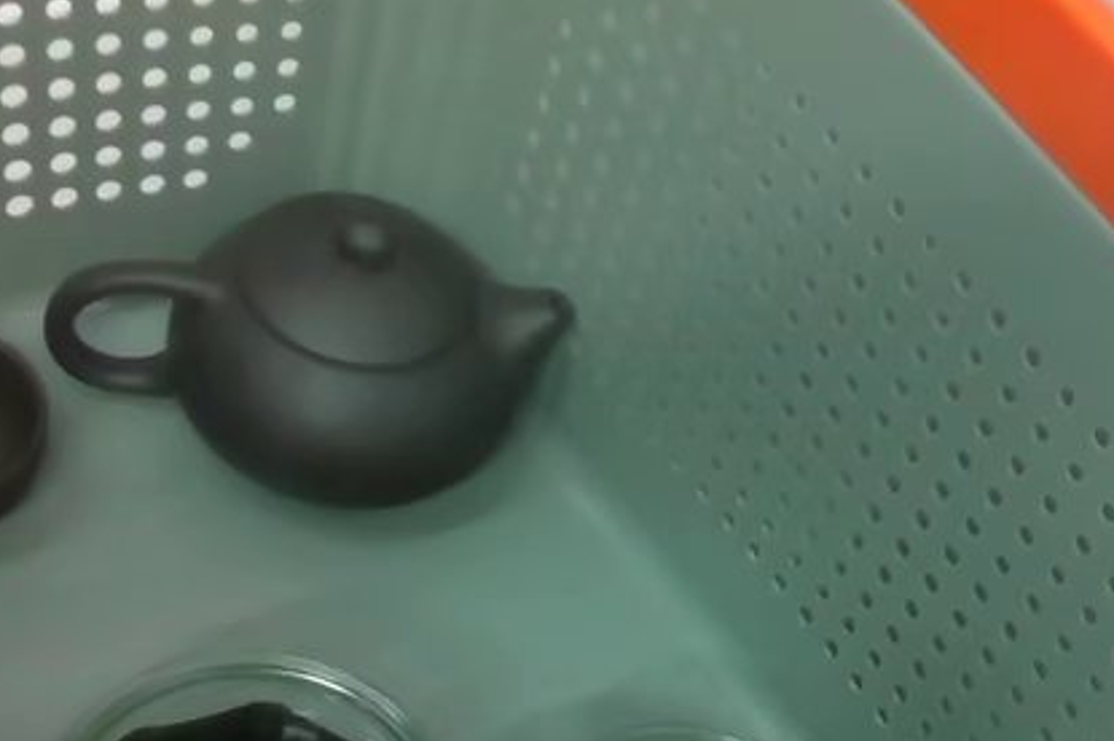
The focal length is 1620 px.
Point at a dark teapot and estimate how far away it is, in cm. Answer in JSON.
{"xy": [339, 379], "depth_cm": 36.8}
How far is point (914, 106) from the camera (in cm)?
30.9
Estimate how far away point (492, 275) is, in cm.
40.4
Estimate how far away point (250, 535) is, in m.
0.389
